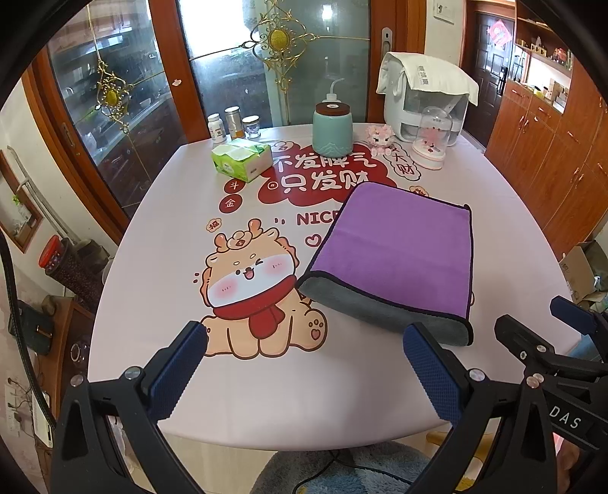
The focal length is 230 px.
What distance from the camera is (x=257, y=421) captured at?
0.26m

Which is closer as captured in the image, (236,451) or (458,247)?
(236,451)

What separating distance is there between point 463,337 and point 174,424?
18.07 inches

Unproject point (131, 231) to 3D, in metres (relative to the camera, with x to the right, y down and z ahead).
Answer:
(-0.448, -0.067, 0.494)

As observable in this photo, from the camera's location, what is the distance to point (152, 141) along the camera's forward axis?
0.85m

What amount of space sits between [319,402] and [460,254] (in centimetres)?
36.8

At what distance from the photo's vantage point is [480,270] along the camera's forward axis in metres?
0.36

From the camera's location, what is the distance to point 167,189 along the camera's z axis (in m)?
0.58

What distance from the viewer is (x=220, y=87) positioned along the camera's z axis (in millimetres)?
617

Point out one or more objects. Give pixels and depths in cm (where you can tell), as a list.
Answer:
- table [152, 304]: 37.3 cm
- glass dome ornament [433, 140]
- purple towel [399, 247]: 40.4 cm
- white appliance [421, 95]: 49.6 cm
- tissue box [243, 159]: 50.3 cm
- teal jar [332, 129]: 51.6 cm

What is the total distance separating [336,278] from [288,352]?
0.436 feet

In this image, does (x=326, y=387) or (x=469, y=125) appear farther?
(x=469, y=125)

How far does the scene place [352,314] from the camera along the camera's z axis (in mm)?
330

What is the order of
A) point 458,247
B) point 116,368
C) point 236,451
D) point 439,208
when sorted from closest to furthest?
point 236,451 < point 116,368 < point 458,247 < point 439,208

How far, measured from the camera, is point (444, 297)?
339 millimetres

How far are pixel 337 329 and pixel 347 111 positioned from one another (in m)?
0.50

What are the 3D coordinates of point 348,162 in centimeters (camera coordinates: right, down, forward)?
(12.3, -25.3, 57.5)

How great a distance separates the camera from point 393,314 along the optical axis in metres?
0.32
